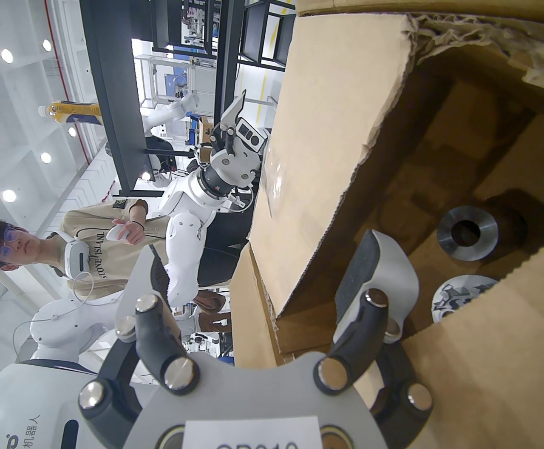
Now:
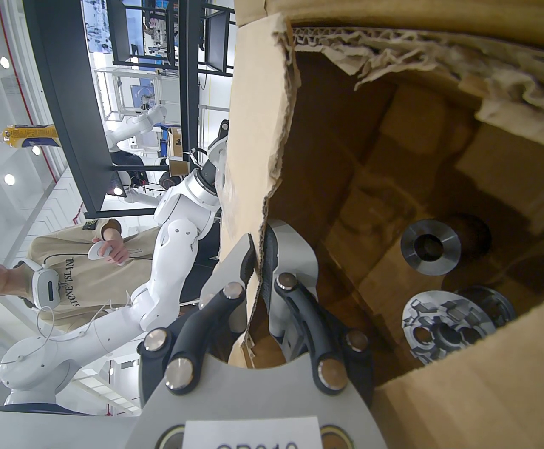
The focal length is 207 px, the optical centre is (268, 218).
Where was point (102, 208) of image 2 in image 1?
[135, 187]
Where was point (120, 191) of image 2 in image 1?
[148, 176]
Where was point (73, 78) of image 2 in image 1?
[117, 61]
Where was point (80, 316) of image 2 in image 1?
[106, 288]
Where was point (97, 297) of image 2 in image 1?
[123, 271]
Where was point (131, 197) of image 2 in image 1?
[160, 181]
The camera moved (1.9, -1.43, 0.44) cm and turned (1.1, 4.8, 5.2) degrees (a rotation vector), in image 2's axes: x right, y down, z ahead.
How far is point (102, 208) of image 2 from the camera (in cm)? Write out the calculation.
Same point in image 1: (135, 187)
Lens distortion: too large to triangulate
Estimated depth ≈ 67.7 cm
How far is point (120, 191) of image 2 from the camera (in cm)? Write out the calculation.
Same point in image 1: (148, 176)
Lens distortion: small
Corrected for the turn = (148, 176) rotated by (-1.1, -4.8, -5.2) degrees = (121, 190)
Shift in x = 121 − 120 = 1 px, too small to triangulate
Estimated depth ≈ 136.4 cm
